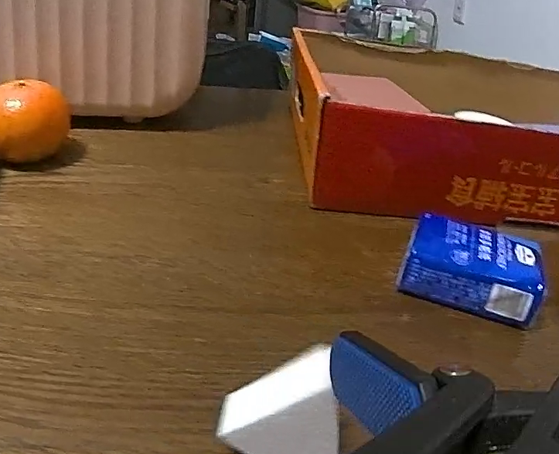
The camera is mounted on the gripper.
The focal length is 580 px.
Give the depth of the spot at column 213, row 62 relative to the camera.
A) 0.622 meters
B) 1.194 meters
B) 1.194 meters
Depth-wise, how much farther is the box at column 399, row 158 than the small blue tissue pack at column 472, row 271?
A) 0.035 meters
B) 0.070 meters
B) 0.070 meters
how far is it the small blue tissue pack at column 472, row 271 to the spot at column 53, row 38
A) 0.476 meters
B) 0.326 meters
B) 0.326 meters
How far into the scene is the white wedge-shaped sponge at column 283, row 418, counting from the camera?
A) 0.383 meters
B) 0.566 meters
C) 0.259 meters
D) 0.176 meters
D) 0.176 meters
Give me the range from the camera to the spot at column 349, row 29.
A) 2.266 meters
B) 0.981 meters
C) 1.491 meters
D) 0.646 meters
A) 2.266 meters
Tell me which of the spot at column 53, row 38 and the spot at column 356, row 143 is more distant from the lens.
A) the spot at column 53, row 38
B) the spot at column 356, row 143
A) the spot at column 53, row 38
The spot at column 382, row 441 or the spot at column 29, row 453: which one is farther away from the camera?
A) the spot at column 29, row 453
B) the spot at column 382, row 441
A) the spot at column 29, row 453
